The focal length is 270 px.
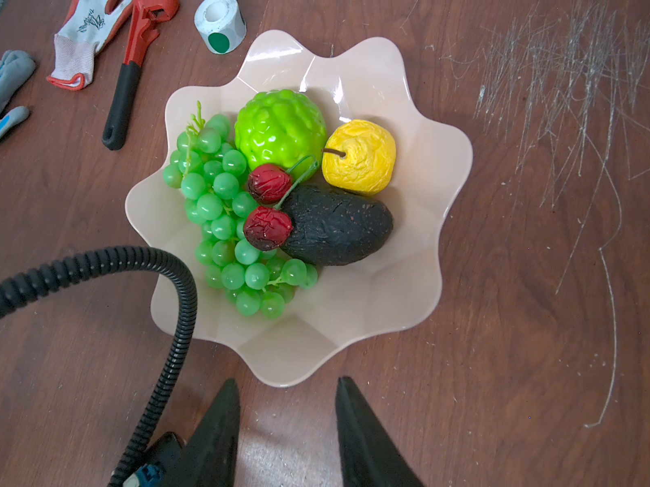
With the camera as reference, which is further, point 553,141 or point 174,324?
point 553,141

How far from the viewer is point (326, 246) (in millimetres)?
192

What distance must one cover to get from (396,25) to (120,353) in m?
0.420

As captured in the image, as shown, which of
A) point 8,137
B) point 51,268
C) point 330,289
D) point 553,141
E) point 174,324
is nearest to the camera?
point 51,268

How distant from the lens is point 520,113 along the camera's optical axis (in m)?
0.255

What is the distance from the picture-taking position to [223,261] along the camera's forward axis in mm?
195

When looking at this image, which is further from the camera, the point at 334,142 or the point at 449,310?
the point at 449,310

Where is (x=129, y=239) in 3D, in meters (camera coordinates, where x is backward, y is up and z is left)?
(-0.276, 0.004, 0.217)

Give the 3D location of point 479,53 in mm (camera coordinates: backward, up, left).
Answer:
(-271, 165, -140)

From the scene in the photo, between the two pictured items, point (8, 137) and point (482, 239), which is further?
point (8, 137)

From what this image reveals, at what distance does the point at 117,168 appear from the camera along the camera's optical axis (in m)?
0.298

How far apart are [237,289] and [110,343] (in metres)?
0.177

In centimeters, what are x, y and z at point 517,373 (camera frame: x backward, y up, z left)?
(-21.6, -8.6, -13.4)

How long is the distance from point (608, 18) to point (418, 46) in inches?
5.82

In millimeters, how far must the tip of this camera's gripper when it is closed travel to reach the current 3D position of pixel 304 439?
158

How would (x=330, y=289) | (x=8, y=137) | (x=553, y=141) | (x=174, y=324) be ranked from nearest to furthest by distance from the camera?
(x=174, y=324) < (x=330, y=289) < (x=553, y=141) < (x=8, y=137)

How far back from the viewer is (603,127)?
0.245 m

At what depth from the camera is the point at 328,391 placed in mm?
224

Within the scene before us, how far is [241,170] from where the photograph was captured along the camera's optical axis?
0.201m

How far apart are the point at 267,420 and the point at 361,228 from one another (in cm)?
16.8

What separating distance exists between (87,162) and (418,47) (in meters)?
0.399

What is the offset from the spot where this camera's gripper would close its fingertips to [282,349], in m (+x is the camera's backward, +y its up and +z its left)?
(-0.088, -0.018, 0.016)

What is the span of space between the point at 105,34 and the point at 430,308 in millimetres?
503

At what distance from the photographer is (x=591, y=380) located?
21.1 cm

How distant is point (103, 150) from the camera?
1.005 feet

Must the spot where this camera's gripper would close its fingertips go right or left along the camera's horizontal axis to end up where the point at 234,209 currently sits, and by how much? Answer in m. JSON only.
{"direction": "left", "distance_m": 0.054}

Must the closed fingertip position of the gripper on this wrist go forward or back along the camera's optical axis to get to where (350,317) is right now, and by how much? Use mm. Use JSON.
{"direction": "forward", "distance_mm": 100}
